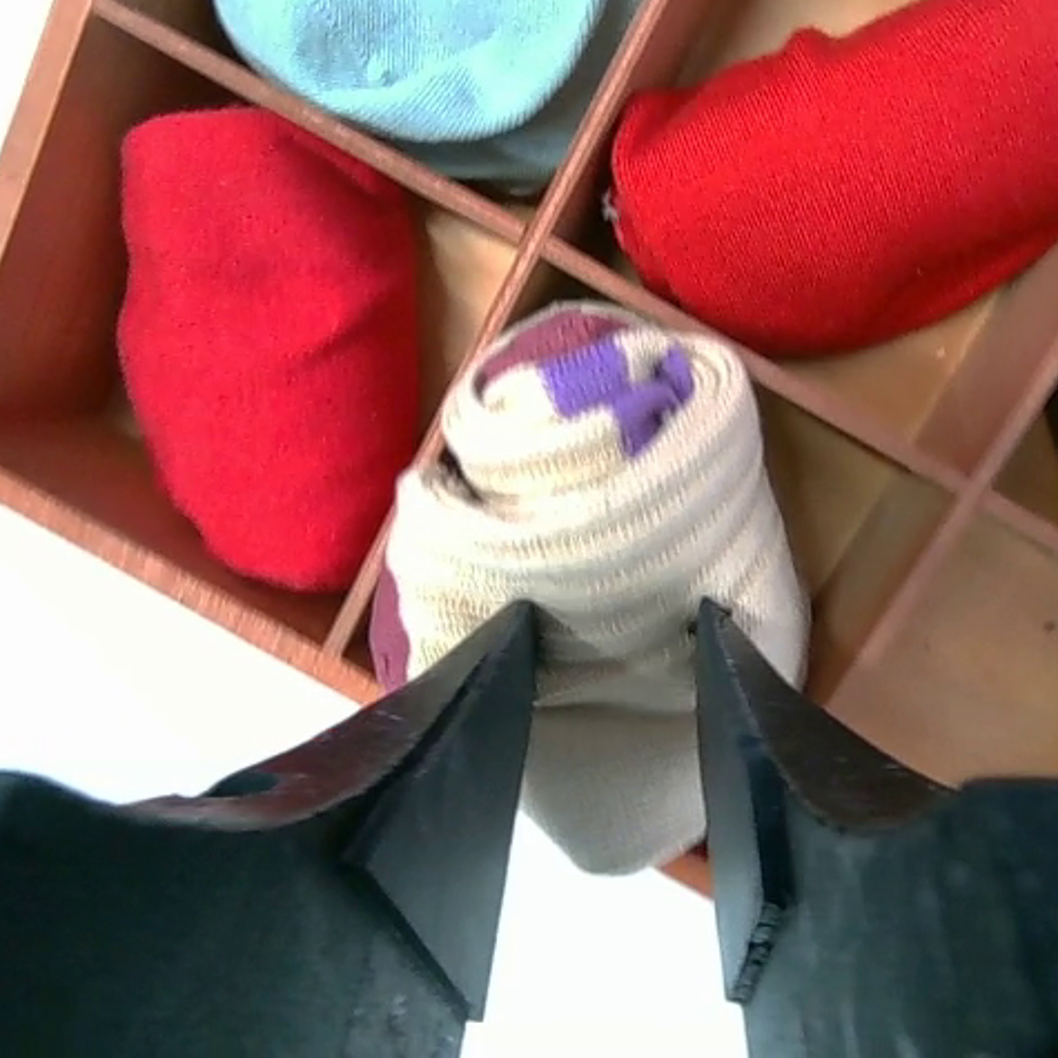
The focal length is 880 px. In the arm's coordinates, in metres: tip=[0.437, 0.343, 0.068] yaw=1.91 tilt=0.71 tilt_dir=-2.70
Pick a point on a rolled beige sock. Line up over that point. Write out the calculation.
Rolled beige sock: pixel (604, 491)
Going straight down, the gripper lands at: (612, 627)
Gap right in the picture ~ 0.002 m
Gap up in the picture ~ 0.026 m
Picture right, in the arm's axes = (cos(yaw), sin(yaw)) = (cos(1.91), sin(1.91)) = (-0.333, 0.943)
Picture up, in the arm's axes = (-sin(yaw), cos(yaw)) = (-0.943, -0.333)
Move = gap right * picture right + gap up * picture up = 0.002 * (-0.333, 0.943) + 0.026 * (-0.943, -0.333) = (-0.025, -0.007) m
New position = tip + move = (0.437, 0.343) + (-0.025, -0.007) = (0.412, 0.336) m
Distance to move = sqrt((-0.025)**2 + (-0.007)**2) = 0.026 m
Lined up to begin with (within 0.02 m)? 0.026 >= 0.02, so no
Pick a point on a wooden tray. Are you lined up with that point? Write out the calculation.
Wooden tray: pixel (114, 524)
Going straight down, the gripper lands at: (612, 627)
Gap right in the picture ~ -0.093 m
Gap up in the picture ~ 0.015 m
Picture right, in the arm's axes = (cos(yaw), sin(yaw)) = (cos(1.91), sin(1.91)) = (-0.333, 0.943)
Picture up, in the arm's axes = (-sin(yaw), cos(yaw)) = (-0.943, -0.333)
Move = gap right * picture right + gap up * picture up = -0.093 * (-0.333, 0.943) + 0.015 * (-0.943, -0.333) = (0.017, -0.093) m
New position = tip + move = (0.437, 0.343) + (0.017, -0.093) = (0.454, 0.250) m
Distance to move = sqrt(0.017**2 + (-0.093)**2) = 0.095 m
Lined up (within 0.02 m)? 0.095 >= 0.02, so no
